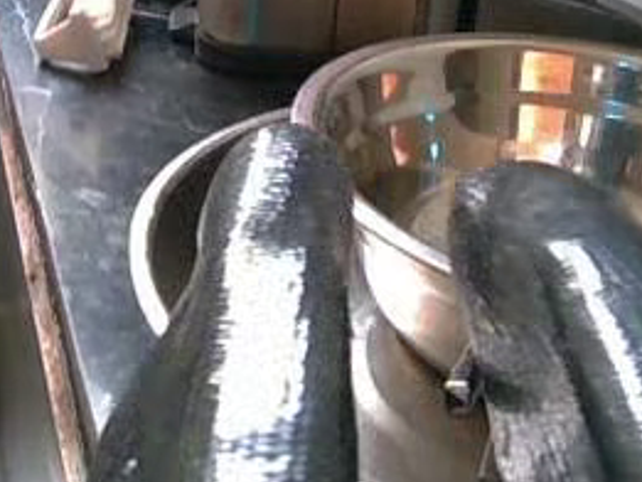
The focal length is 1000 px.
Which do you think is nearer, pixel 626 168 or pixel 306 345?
pixel 306 345

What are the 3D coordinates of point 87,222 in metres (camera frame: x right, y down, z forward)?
(-0.066, -0.005, 0.273)

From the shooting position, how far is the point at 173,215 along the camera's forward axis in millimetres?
218

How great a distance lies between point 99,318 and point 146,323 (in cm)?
1.2

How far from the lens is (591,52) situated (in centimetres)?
27.1

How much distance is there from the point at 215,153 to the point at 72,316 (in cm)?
5.2

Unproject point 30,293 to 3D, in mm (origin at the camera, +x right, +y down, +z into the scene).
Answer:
(-76, 14, 255)

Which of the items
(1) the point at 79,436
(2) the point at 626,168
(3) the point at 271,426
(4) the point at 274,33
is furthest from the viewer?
(4) the point at 274,33

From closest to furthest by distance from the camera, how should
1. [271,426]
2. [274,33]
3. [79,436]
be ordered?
[271,426], [79,436], [274,33]

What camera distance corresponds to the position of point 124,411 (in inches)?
2.62

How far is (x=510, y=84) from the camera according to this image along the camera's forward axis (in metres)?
0.27

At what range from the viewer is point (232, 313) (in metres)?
0.07

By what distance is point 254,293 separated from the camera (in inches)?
2.75

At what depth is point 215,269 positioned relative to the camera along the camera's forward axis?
0.07 meters

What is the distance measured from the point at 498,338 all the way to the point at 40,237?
0.21 meters

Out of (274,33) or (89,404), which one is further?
(274,33)

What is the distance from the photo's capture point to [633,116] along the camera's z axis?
269mm

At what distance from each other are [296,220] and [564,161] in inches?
8.01

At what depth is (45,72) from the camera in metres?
0.37

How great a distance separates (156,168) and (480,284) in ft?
0.75

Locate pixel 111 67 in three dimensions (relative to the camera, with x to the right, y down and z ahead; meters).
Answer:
(-0.082, -0.068, 0.378)

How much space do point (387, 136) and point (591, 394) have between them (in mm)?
193
